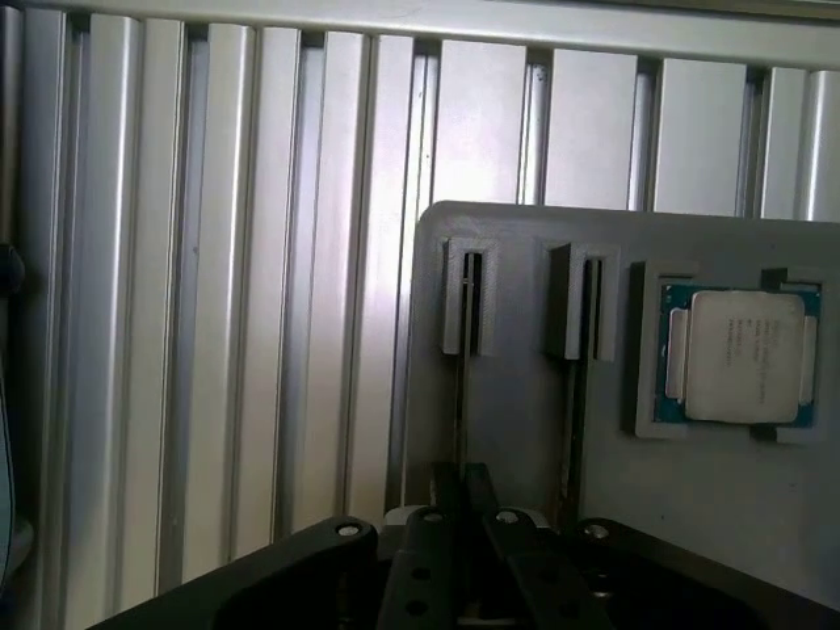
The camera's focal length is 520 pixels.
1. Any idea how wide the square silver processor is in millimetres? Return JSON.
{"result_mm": 38}
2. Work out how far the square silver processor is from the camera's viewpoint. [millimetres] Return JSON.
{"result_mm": 163}
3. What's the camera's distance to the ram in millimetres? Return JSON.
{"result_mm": 172}
